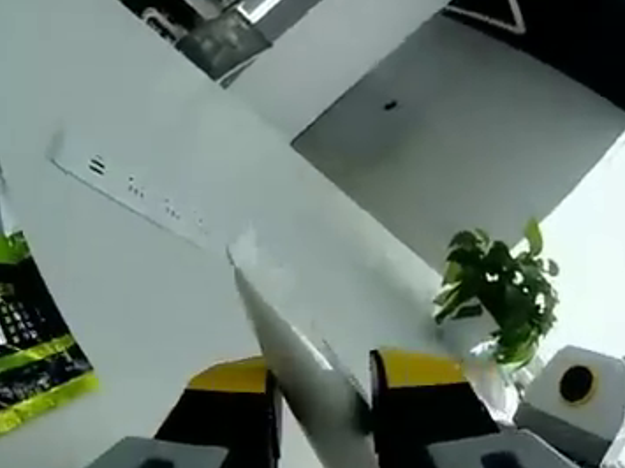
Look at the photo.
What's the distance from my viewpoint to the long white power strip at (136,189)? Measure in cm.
30.1 cm

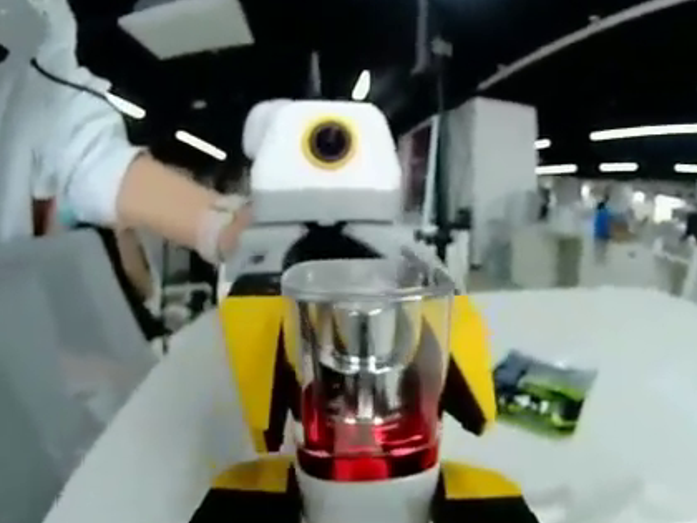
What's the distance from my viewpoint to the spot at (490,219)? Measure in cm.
423.4 cm

